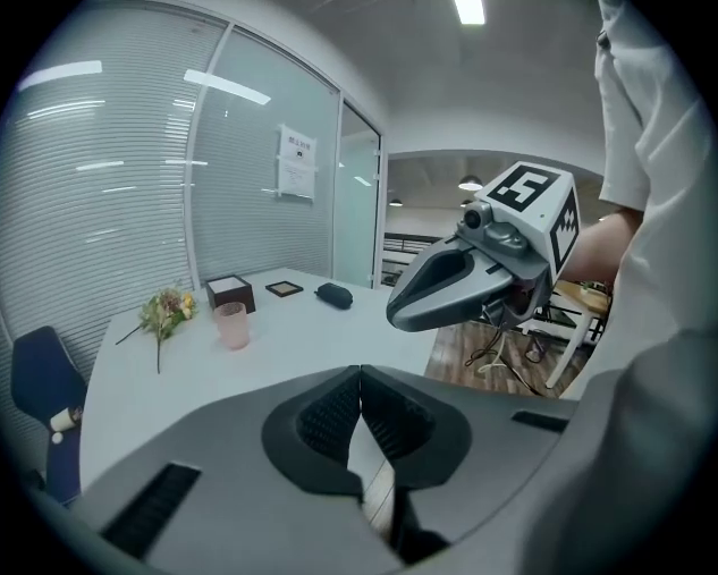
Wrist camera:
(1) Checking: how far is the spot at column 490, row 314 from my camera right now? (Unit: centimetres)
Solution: 13.7 centimetres.
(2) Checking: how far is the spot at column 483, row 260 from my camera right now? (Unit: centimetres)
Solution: 12.7 centimetres.
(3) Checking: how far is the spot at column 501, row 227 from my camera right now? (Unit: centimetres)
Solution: 11.8 centimetres.
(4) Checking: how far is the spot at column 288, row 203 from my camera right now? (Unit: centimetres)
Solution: 102.5 centimetres.
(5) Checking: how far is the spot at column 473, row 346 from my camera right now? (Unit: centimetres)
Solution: 153.9 centimetres.
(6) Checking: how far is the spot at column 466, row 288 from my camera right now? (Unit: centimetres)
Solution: 11.9 centimetres.
